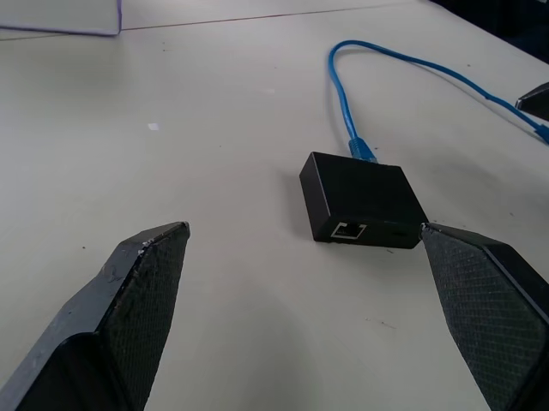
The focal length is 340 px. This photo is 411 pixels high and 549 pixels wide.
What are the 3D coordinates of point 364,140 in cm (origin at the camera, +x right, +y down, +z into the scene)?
(6.2, -4.6, 23.4)

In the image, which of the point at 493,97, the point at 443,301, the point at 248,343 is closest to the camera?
the point at 443,301

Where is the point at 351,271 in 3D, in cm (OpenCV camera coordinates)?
(3.6, 3.1, 15.9)

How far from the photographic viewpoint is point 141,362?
0.222 ft

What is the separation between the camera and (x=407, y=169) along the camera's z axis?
225 mm

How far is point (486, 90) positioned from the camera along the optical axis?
371mm

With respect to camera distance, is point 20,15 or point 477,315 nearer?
point 477,315

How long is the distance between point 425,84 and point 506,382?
1.077 feet

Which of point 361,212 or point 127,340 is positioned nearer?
point 127,340

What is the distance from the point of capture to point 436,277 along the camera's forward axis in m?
0.095

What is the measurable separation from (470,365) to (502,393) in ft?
0.040

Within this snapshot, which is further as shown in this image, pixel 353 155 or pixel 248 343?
pixel 353 155

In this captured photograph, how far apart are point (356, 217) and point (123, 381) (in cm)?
11.8

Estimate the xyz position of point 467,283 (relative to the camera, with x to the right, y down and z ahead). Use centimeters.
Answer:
(4.5, 1.8, 7.8)

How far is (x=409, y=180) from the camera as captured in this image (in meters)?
0.219

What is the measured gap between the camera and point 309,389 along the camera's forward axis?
115 millimetres

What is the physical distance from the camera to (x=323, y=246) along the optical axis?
16.5cm

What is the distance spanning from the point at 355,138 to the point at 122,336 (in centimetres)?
18.9

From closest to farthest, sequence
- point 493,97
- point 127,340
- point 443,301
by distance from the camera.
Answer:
1. point 127,340
2. point 443,301
3. point 493,97

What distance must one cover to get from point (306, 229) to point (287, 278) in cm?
3.2

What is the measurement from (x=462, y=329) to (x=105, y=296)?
8.0 centimetres

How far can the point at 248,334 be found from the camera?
11.8cm

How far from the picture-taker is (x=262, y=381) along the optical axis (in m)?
0.109
